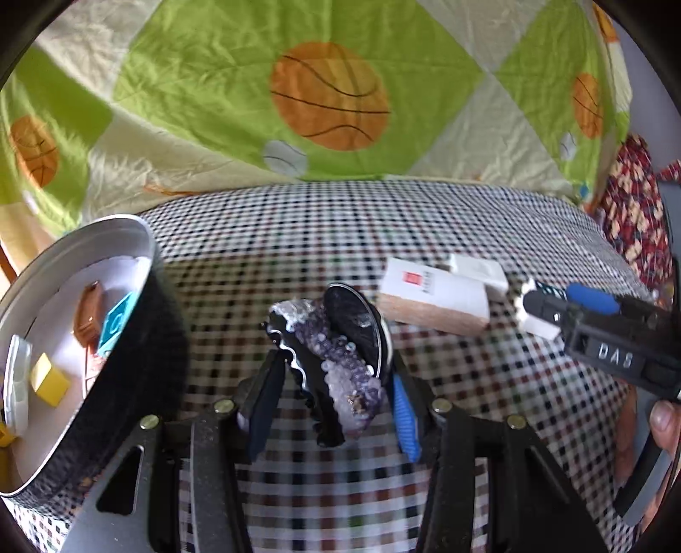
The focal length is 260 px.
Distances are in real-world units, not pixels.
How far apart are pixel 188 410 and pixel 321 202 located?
26.8 centimetres

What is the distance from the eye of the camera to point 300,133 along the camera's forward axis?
0.974 ft

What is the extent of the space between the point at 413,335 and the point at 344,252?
0.339ft

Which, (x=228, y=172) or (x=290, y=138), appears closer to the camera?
(x=290, y=138)

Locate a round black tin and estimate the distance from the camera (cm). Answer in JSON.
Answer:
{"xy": [145, 298], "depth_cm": 10.3}

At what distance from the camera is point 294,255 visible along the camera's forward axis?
0.764 feet

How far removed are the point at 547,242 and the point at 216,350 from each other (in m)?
0.412

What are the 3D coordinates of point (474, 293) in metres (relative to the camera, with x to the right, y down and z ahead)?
(0.097, 0.002, 0.160)

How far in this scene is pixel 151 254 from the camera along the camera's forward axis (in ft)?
0.401

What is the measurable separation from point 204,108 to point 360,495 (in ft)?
1.320

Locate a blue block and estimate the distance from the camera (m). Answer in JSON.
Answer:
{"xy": [115, 323], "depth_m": 0.108}

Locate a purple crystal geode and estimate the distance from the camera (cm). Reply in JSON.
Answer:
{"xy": [341, 366], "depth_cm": 9.8}

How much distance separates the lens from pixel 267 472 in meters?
0.103

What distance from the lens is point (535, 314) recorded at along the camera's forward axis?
0.137 m

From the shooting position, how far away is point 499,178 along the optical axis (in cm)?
36.8

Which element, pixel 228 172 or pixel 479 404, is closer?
pixel 479 404

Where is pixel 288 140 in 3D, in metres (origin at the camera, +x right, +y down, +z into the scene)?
(-0.059, -0.202, 0.304)

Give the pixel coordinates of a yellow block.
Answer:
[49,381]

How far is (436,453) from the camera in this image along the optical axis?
61 millimetres

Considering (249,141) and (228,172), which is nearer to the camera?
(249,141)

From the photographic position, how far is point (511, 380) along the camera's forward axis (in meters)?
0.138
